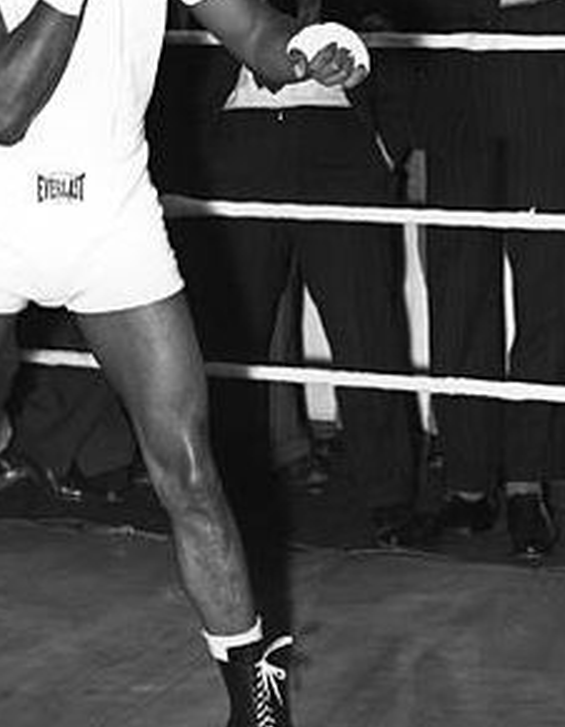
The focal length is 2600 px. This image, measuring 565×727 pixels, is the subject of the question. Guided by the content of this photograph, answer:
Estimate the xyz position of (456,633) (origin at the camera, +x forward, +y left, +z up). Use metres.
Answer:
(4.57, -0.30, -0.47)

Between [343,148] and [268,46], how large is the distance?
1729 mm

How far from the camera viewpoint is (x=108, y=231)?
3.64 metres

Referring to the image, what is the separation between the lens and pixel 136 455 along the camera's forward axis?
5791mm

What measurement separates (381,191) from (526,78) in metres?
0.39

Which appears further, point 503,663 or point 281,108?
point 281,108

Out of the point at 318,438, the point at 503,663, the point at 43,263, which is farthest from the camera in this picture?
the point at 318,438

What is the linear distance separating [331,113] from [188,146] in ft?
1.21

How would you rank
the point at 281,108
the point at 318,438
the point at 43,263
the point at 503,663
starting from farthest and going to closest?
the point at 318,438, the point at 281,108, the point at 503,663, the point at 43,263

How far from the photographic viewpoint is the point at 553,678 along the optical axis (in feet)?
14.2

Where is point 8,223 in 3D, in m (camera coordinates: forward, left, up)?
(3.63, 0.38, 0.20)

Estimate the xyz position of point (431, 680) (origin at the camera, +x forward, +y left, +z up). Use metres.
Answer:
(4.34, -0.24, -0.52)

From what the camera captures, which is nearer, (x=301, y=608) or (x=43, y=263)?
(x=43, y=263)

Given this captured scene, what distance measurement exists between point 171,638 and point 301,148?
50.1 inches

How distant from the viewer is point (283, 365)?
216 inches

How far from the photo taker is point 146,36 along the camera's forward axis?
3.61 meters

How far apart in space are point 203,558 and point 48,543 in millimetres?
1391

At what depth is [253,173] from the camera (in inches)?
214

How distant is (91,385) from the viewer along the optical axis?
5703 millimetres

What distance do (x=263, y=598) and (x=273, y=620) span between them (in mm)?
116

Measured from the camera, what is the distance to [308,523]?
5.68m

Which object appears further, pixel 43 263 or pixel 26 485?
pixel 26 485

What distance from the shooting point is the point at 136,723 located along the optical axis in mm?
4144
